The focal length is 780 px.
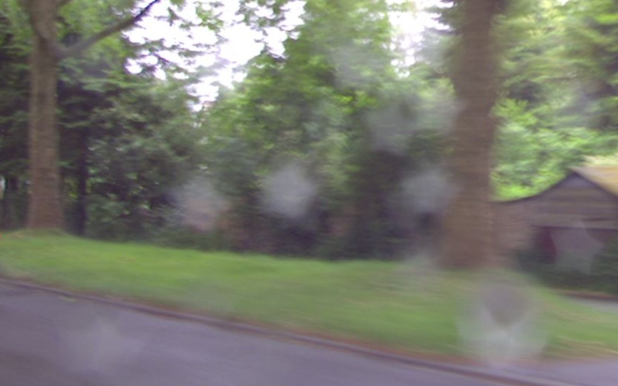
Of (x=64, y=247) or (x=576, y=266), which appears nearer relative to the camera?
(x=576, y=266)

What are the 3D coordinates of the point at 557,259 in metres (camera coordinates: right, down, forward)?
(5.17, 1.34, 15.62)

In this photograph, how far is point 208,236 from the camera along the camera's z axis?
2598 centimetres

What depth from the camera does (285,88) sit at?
84.3 ft

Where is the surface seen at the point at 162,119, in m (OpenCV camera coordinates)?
(-5.93, -2.99, 33.45)

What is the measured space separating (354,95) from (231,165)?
5048 mm

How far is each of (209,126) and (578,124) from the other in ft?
46.9

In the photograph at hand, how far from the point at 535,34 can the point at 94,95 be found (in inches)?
897

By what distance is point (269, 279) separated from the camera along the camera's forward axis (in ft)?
36.0

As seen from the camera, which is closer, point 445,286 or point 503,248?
point 445,286

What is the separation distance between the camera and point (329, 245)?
19.9 meters

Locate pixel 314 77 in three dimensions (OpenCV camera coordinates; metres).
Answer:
(0.22, -3.76, 26.15)

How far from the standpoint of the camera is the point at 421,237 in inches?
711

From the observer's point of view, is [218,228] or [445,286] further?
[218,228]

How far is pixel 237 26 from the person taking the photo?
1010 inches

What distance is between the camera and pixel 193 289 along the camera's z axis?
33.7 ft

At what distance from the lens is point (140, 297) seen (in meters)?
10.4

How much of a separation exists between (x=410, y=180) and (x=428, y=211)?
4.72ft

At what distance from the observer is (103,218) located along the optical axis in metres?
31.2

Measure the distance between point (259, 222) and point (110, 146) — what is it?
12.1 m

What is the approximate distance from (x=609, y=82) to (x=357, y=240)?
15741 mm

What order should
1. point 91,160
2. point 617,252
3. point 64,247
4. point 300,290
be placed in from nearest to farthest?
point 300,290 < point 617,252 < point 64,247 < point 91,160

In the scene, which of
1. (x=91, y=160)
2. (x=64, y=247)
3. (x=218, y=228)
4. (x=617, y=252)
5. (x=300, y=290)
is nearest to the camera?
(x=300, y=290)
